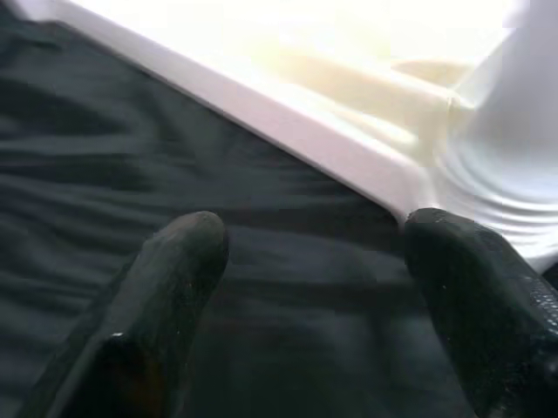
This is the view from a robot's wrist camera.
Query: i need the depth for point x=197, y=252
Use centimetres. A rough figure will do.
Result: 8 cm
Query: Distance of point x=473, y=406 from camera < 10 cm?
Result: yes
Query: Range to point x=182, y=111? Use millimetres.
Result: 239 mm
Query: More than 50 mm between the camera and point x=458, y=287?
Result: yes
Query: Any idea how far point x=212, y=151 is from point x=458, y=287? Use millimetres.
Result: 171 mm
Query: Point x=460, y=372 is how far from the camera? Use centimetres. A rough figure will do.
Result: 7 cm
